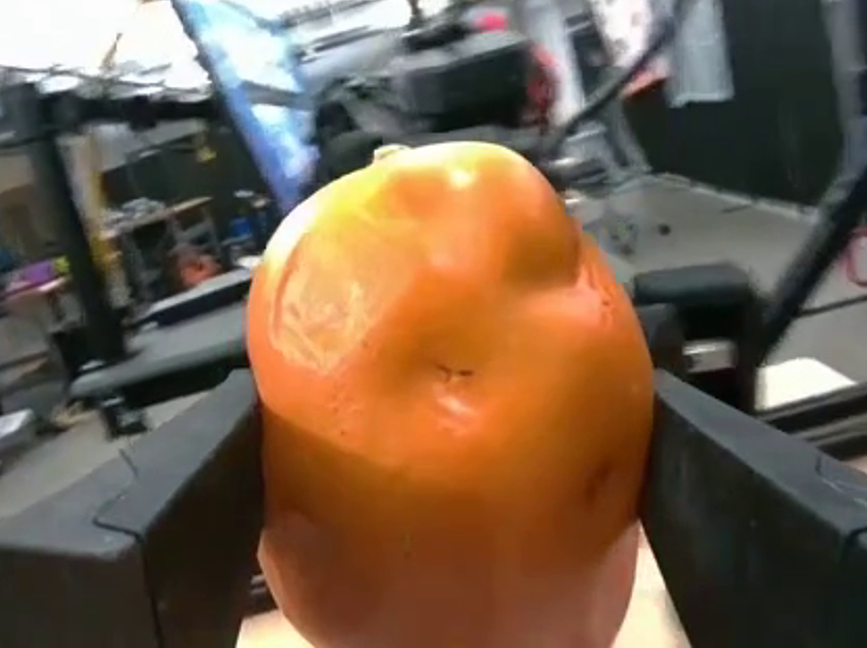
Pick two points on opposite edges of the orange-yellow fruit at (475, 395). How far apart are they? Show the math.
Real size ≈ 5.3 cm
Opposite edges: (260, 395), (651, 395)
Size in pixels = 651 - 260 = 391 px
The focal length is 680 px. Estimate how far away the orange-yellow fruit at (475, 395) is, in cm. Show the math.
Distance from the camera = focal length * real size / size in pixels = 680 * 5.3 / 391 = 9.2 cm
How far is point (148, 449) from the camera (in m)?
0.076
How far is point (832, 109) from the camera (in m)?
3.375
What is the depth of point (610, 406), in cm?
8.7
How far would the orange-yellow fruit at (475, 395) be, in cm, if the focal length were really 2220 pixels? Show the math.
Distance from the camera = focal length * real size / size in pixels = 2220 * 5.3 / 391 = 30.1 cm
